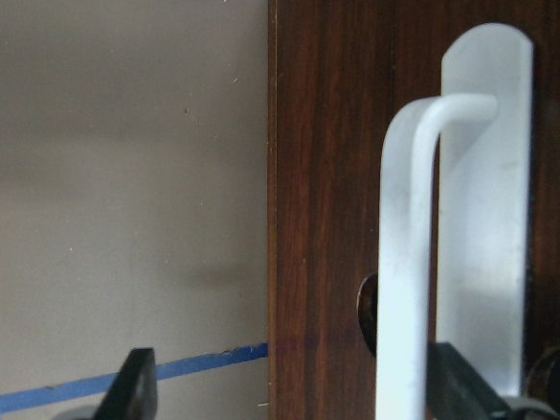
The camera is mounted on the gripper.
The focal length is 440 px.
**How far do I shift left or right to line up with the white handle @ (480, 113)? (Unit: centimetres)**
5.1 cm right.

